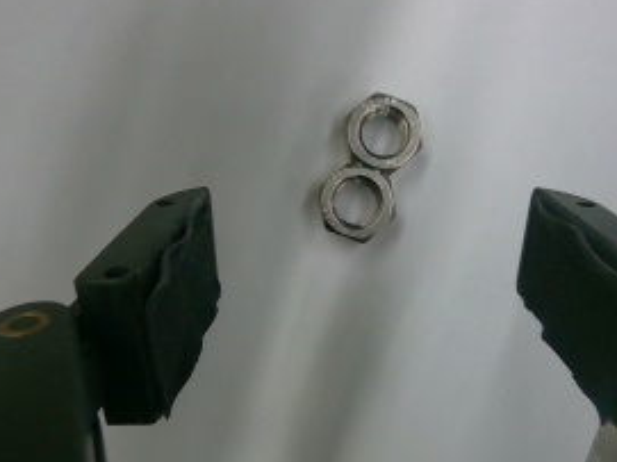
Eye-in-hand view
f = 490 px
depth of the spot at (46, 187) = 154mm.
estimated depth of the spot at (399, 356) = 152mm.
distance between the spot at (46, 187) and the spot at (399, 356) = 120mm.
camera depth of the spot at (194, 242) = 97mm.
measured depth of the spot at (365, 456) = 153mm.
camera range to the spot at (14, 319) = 77mm.
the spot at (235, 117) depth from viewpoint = 153mm.
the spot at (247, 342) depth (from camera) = 153mm.
